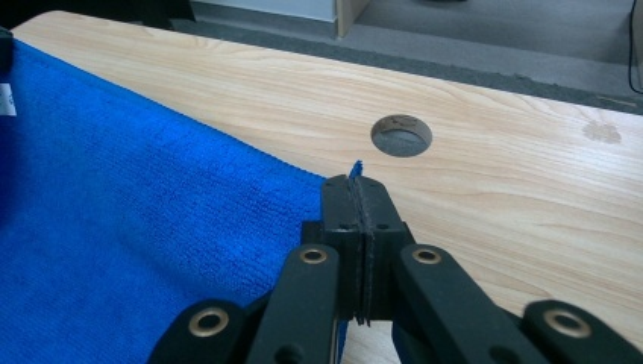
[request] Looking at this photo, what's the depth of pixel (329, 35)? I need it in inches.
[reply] The camera is 57.6 in from pixel (329, 35).
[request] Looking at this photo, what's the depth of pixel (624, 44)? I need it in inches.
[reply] The camera is 49.1 in from pixel (624, 44).
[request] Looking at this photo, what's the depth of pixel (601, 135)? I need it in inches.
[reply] The camera is 10.1 in from pixel (601, 135).
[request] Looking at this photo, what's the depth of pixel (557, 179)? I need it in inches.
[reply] The camera is 9.2 in from pixel (557, 179).
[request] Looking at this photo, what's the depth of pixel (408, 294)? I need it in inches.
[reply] The camera is 2.6 in from pixel (408, 294).
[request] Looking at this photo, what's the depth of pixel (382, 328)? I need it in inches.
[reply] The camera is 7.2 in from pixel (382, 328).
